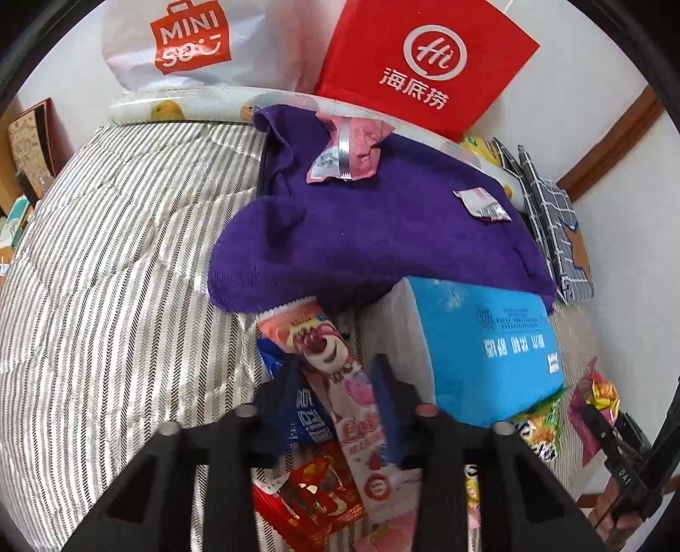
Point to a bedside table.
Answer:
[6,252]

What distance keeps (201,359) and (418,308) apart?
12.0 cm

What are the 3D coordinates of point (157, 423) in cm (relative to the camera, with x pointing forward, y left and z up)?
(10.5, 9.6, -7.0)

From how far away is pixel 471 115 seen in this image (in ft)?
0.900

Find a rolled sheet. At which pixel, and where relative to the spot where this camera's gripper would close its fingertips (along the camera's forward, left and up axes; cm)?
(179, 106), offset (5.5, 16.5, 23.5)

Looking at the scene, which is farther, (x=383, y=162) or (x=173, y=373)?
(x=383, y=162)

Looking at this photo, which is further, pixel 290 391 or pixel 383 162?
pixel 383 162

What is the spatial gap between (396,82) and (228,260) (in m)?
0.312

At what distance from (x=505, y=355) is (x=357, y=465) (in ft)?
0.327

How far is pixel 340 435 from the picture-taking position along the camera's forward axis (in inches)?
4.10

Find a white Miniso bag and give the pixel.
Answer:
(191, 43)

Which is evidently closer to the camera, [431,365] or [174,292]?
[431,365]

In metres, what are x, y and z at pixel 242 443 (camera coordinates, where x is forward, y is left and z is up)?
(0.064, 0.027, -0.043)

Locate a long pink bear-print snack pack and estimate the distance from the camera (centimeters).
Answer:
(336, 374), 11.3 centimeters

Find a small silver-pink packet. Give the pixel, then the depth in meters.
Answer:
(483, 204), 0.284 meters

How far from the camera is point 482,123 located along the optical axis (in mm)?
381

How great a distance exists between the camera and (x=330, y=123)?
208 mm

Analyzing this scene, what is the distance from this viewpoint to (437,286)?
0.431ft

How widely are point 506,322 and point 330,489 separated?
0.135 metres

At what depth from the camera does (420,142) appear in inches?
10.56

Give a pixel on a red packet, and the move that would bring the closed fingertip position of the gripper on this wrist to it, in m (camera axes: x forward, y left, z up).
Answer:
(313,501), offset (-0.041, 0.010, -0.058)

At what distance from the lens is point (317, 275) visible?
0.444 ft

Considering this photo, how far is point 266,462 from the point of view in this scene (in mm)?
64
